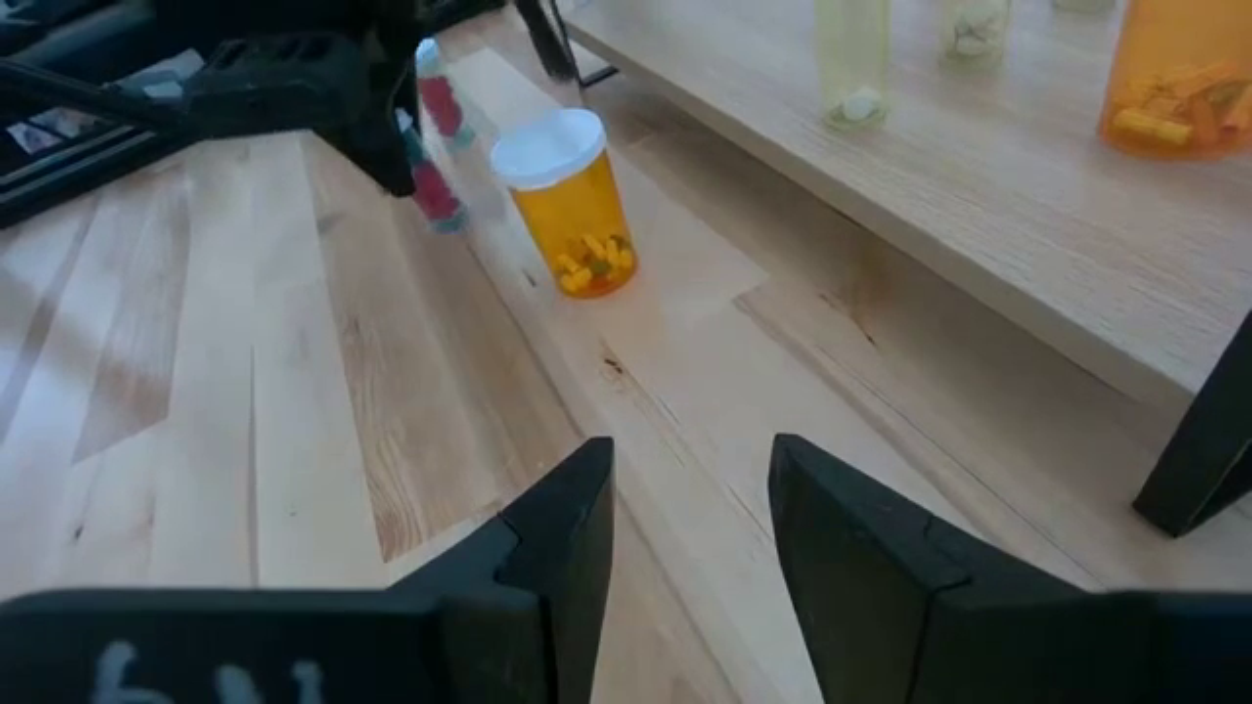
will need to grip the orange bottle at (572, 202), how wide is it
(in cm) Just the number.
4.0

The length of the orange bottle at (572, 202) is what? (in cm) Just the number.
7.8

